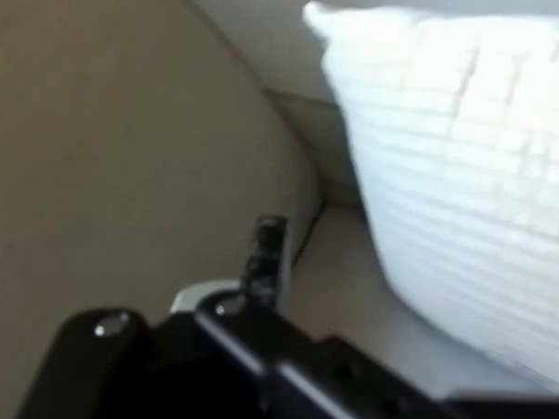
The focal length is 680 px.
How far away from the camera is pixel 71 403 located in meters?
0.094

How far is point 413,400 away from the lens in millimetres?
86

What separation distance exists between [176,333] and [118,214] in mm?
353

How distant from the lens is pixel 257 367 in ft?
0.326

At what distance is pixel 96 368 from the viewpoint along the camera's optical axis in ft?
0.332

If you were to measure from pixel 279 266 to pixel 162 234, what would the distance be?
1.161 feet

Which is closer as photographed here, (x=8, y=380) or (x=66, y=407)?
(x=66, y=407)

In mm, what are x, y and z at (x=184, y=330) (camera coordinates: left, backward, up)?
(16, -118, -21)

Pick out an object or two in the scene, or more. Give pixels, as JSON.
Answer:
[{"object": "nearer-to-armrest cushion", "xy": [520, 173]}]

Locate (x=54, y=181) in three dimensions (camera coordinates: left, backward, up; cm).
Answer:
(13.9, -43.3, 1.8)

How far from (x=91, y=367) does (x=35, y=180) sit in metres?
0.347

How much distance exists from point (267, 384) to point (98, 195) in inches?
14.75

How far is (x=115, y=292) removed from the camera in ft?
1.478

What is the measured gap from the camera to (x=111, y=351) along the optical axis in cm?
10.5

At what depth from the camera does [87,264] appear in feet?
1.445

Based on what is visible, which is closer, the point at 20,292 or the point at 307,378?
the point at 307,378

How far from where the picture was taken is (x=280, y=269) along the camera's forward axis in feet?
0.441
